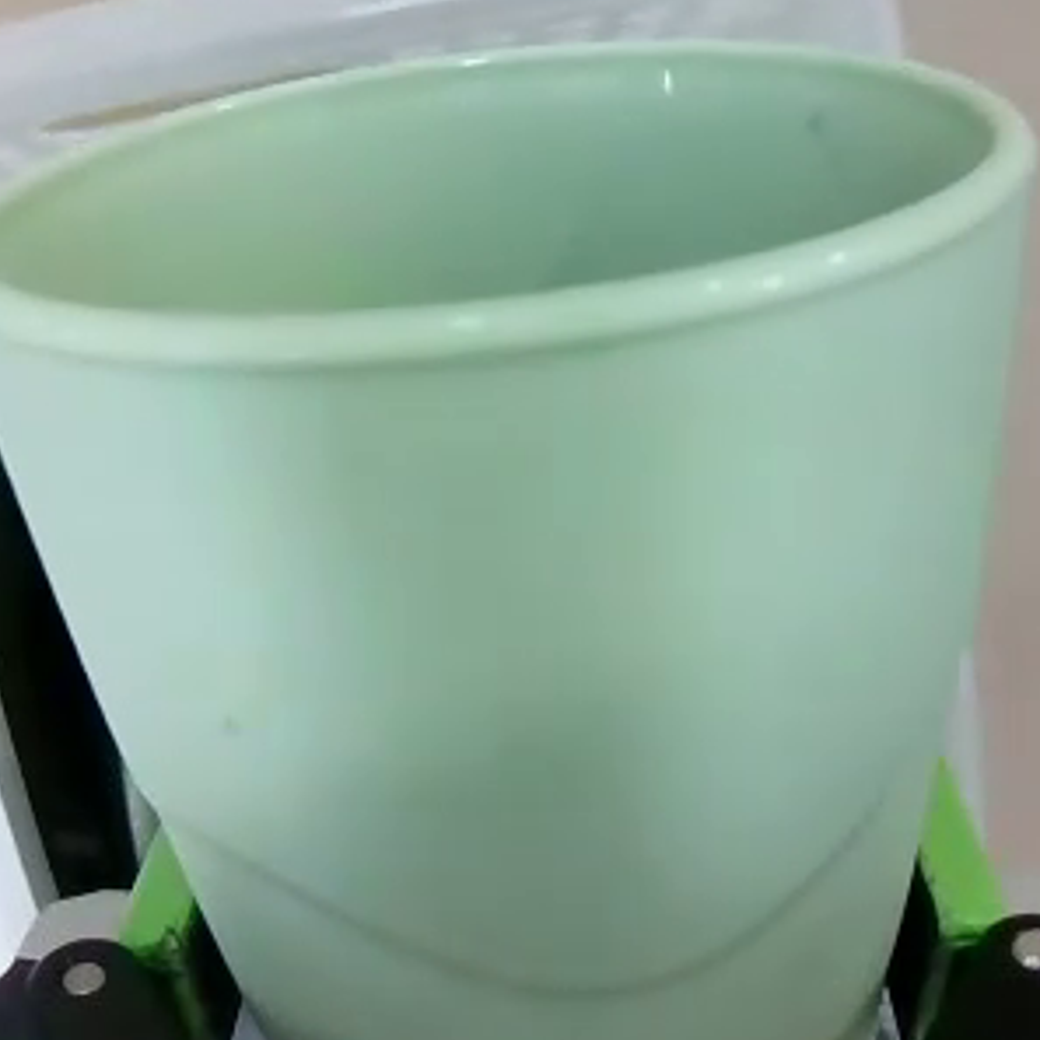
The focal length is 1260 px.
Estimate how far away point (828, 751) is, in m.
0.078
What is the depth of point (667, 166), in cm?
12.2
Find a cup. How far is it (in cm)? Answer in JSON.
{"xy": [502, 432], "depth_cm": 6.1}
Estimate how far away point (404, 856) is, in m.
0.078
